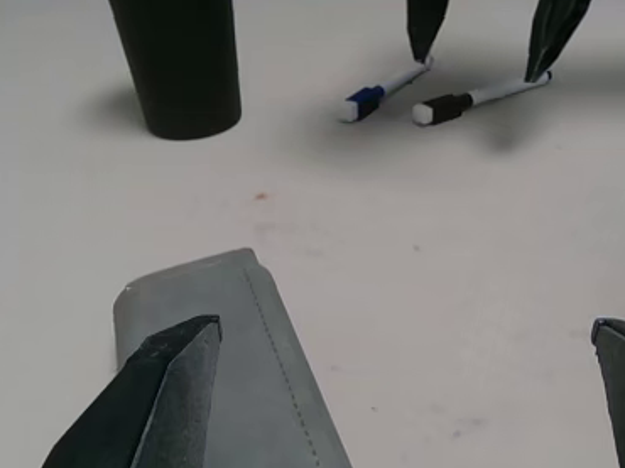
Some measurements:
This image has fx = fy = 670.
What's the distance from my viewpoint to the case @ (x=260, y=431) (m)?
0.180 m
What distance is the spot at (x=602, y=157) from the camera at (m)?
0.343 m
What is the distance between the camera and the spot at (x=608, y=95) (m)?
0.409 m
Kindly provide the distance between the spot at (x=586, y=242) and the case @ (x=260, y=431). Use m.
0.176 m
